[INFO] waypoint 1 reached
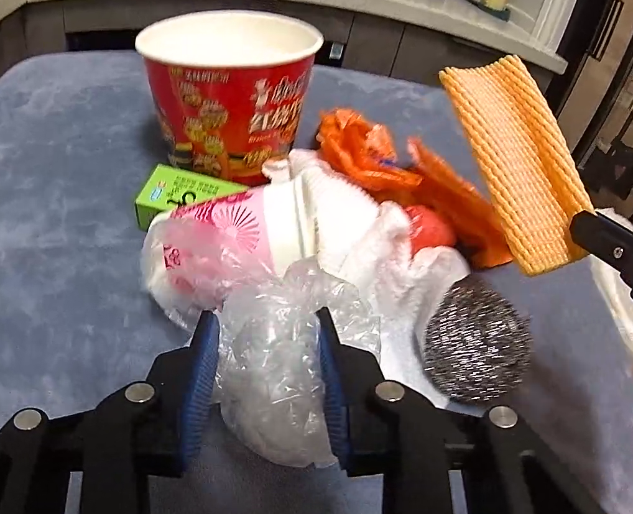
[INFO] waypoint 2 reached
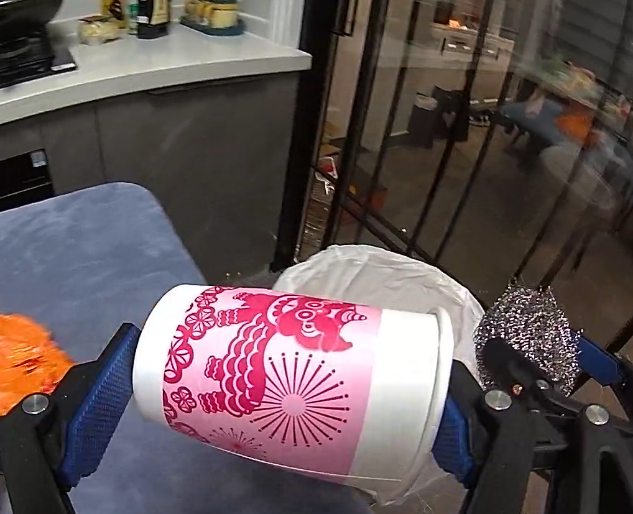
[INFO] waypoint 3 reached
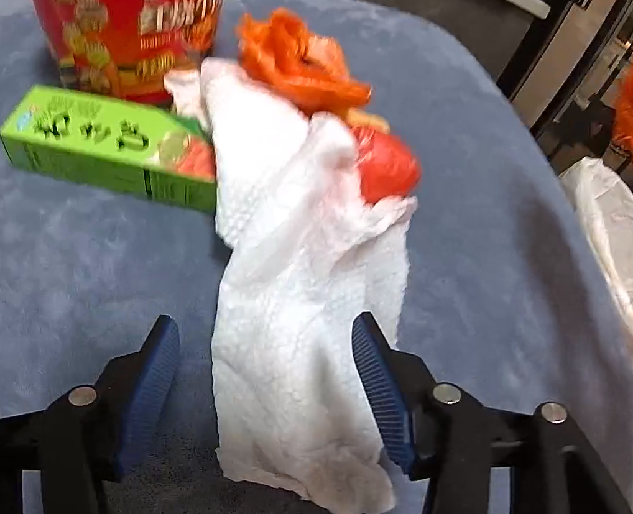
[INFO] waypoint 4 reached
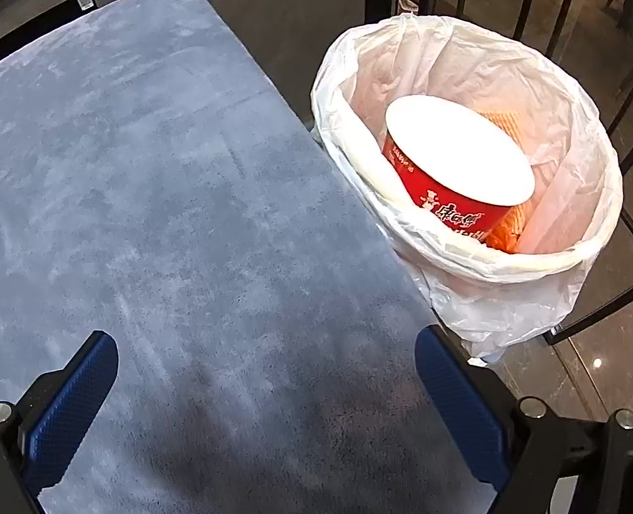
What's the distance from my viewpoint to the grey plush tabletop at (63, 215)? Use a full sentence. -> By my estimate, the grey plush tabletop at (63, 215) is 20.8 cm from the camera.
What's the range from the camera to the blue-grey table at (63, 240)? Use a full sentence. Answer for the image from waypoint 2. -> Looking through the camera, the blue-grey table at (63, 240) is about 37.1 cm away.
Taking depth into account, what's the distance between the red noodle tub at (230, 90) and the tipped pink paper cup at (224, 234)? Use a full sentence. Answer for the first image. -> The actual distance between the red noodle tub at (230, 90) and the tipped pink paper cup at (224, 234) is close to 9.6 cm.
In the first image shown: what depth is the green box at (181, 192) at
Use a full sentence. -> The camera sees the green box at (181, 192) at a depth of 23.5 cm.
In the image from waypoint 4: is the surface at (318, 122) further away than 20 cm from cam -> yes
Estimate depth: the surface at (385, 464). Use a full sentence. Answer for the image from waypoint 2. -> The camera is separated from the surface at (385, 464) by 8.8 cm.
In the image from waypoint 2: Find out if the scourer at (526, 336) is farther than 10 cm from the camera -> yes
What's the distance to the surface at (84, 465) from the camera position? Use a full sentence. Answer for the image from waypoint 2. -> The surface at (84, 465) is at a depth of 6.5 cm.
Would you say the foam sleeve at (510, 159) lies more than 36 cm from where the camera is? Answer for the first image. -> no
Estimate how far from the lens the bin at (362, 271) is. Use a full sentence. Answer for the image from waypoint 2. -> The bin at (362, 271) is at a depth of 47.0 cm.
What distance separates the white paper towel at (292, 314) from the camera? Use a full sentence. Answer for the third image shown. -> In camera coordinates, the white paper towel at (292, 314) has a depth of 16.0 cm.
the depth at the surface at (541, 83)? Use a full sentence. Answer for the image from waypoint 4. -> Relative to the camera, the surface at (541, 83) sits at a depth of 29.3 cm.
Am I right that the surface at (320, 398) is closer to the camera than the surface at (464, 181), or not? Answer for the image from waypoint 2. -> yes
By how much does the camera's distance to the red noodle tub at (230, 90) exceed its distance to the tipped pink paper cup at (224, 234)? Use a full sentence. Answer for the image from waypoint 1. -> From the camera, the red noodle tub at (230, 90) is more distant than the tipped pink paper cup at (224, 234) by 3.4 cm.
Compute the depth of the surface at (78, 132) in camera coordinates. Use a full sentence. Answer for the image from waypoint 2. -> The camera is separated from the surface at (78, 132) by 62.3 cm.
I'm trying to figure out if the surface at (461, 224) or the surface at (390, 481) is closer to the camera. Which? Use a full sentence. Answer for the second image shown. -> Comparing how far the surface at (461, 224) and the surface at (390, 481) are from the camera, the nearer is the surface at (390, 481).
